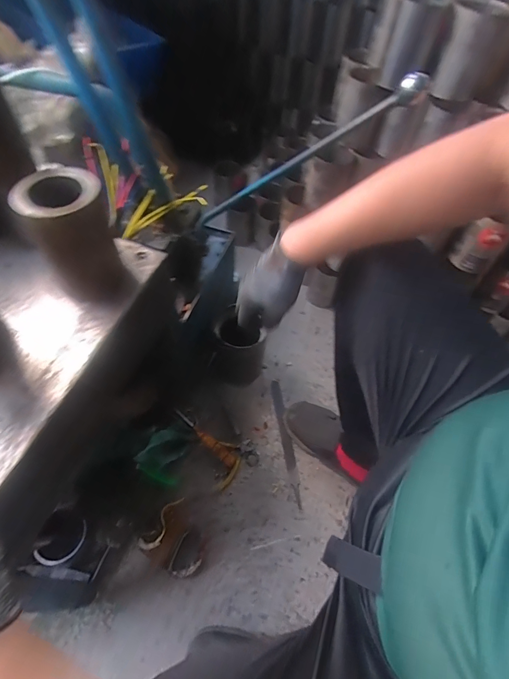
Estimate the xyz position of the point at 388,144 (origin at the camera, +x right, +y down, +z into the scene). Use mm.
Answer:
(284, -414, 800)

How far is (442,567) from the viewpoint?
0.897 feet

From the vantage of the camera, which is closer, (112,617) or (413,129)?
(112,617)

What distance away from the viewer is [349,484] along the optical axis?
815 mm

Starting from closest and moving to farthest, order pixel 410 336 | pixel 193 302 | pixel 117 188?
pixel 410 336 → pixel 117 188 → pixel 193 302

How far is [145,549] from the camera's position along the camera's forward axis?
0.66m

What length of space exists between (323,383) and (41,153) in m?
0.77

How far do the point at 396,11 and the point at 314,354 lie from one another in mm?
747

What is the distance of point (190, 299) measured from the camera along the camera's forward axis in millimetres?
760

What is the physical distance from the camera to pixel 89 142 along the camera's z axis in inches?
26.55

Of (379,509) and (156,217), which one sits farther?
(156,217)

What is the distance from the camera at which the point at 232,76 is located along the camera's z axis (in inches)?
52.32

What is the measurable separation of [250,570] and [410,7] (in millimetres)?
1089

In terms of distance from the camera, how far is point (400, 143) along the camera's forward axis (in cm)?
79.2

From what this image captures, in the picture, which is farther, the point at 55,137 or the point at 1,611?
the point at 55,137

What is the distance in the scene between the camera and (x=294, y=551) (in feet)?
2.42

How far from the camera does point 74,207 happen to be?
1.331 ft

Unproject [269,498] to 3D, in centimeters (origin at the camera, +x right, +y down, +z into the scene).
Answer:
(3.1, 33.3, 78.9)

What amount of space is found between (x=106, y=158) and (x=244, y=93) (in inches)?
36.81

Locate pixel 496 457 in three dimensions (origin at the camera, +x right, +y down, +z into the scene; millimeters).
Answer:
(189, 92, 294)

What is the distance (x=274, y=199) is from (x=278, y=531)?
905 mm

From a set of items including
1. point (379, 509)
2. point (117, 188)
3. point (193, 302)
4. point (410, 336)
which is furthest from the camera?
point (193, 302)

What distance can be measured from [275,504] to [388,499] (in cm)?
43.7
